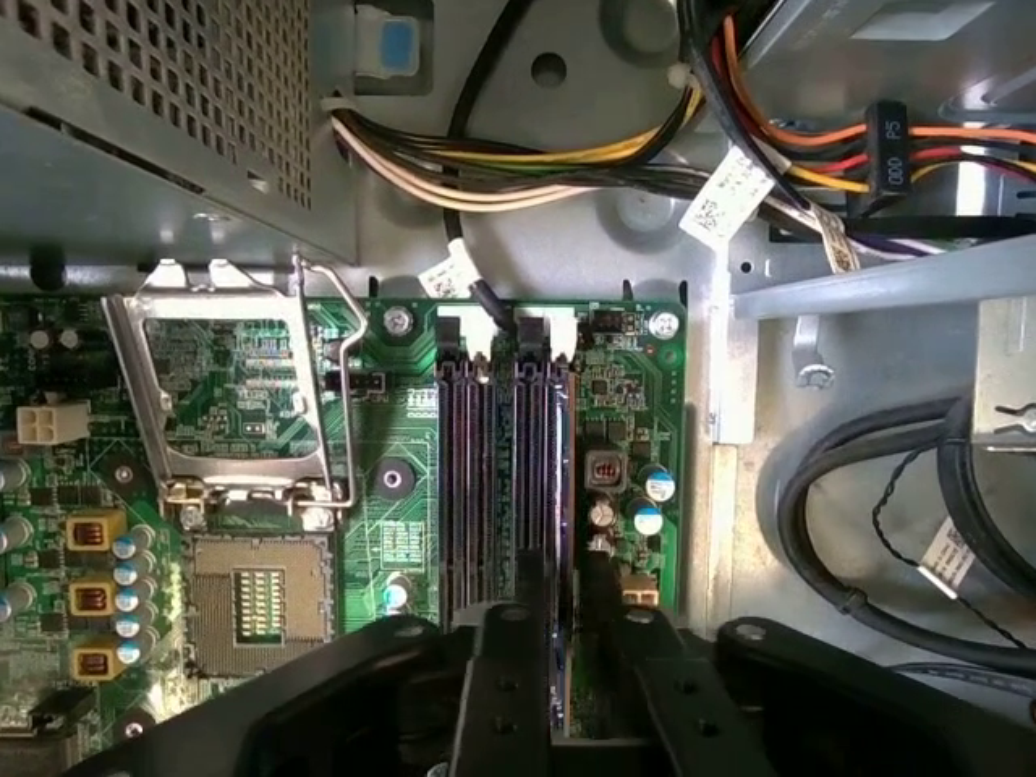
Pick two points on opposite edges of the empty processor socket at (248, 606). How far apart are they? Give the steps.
Actual span ≈ 3.9 cm
Edges: (195, 606), (331, 606)
Span in pixels = 331 - 195 = 136 px
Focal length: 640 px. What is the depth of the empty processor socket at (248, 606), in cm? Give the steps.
Depth = focal length × actual span / span in pixels = 640 × 3.9 / 136 = 18.4 cm
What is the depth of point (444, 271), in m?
0.179
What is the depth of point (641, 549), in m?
0.180
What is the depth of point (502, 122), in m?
0.178
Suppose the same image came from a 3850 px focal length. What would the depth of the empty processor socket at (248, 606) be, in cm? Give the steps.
Depth = focal length × actual span / span in pixels = 3850 × 3.9 / 136 = 110.4 cm
